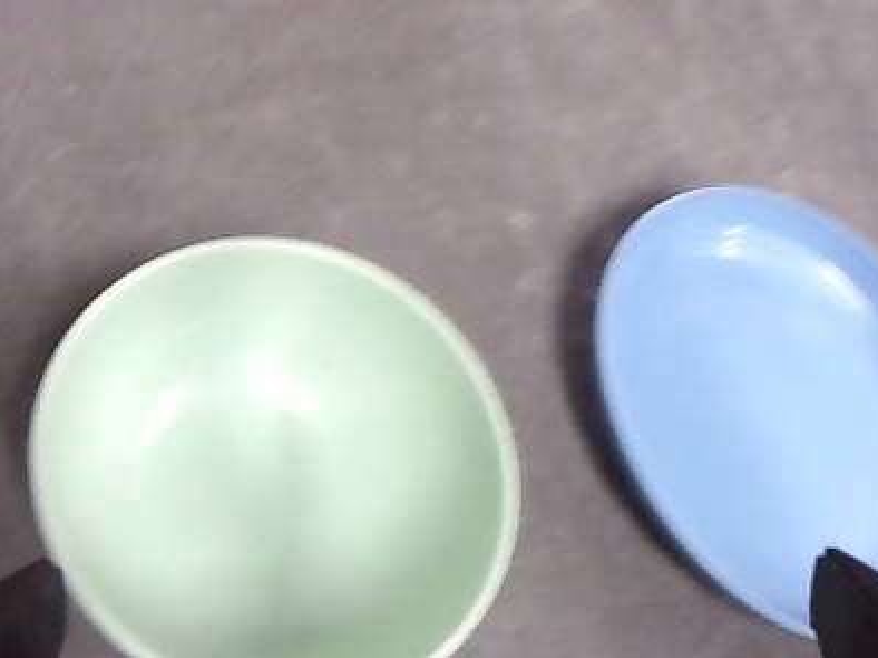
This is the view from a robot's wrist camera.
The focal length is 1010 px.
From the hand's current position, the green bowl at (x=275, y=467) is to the left.
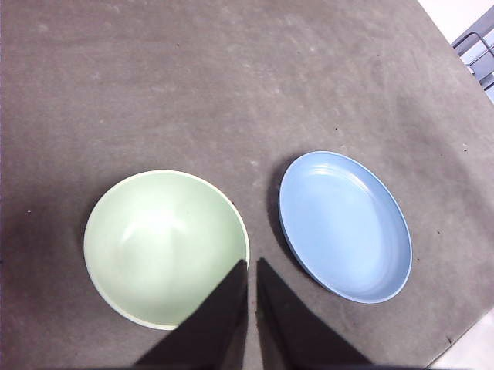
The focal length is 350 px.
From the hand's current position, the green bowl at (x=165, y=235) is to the left.
